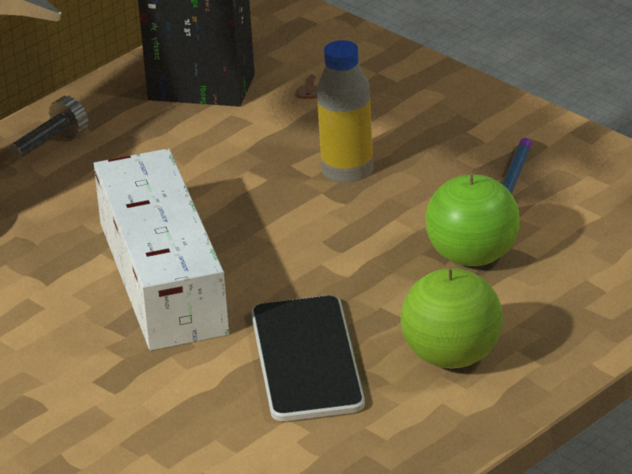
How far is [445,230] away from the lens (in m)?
2.441

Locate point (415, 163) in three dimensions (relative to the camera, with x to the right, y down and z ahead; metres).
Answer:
(0.090, -0.067, 2.619)

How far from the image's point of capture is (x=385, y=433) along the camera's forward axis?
7.528ft

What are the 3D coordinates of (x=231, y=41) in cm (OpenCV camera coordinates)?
(-7.8, -18.1, 267.5)

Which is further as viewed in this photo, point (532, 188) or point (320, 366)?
point (532, 188)

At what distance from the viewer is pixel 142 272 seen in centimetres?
238.2

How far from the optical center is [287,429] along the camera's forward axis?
230.5cm

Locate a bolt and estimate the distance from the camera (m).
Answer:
[59,121], 2.664 m

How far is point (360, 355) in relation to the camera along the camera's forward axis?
238.1 centimetres

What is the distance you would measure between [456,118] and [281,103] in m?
0.167

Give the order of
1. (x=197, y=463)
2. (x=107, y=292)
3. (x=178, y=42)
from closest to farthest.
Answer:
(x=197, y=463)
(x=107, y=292)
(x=178, y=42)

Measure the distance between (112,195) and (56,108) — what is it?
220mm

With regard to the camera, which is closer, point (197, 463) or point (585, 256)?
point (197, 463)

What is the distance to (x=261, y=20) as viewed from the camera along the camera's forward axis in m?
2.847

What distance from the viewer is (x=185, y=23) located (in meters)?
2.675

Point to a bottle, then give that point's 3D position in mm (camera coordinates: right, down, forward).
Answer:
(344, 115), at (25, -107, 2558)

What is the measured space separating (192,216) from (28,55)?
0.454 m

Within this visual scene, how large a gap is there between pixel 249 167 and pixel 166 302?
0.281 m

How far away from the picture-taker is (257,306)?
243.3 cm
